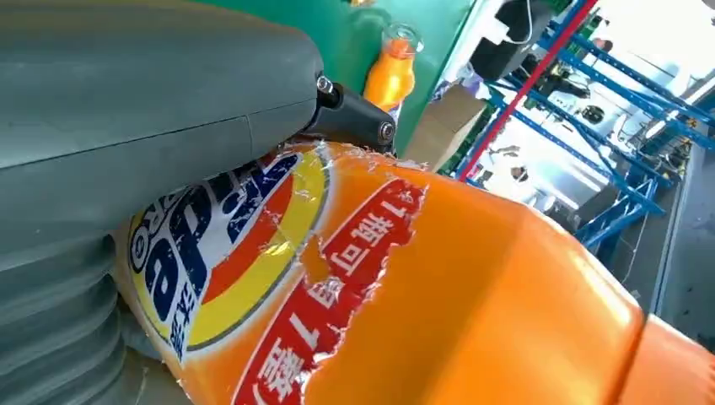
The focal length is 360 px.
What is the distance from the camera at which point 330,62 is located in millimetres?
442

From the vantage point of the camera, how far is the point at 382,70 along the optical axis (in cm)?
50.4
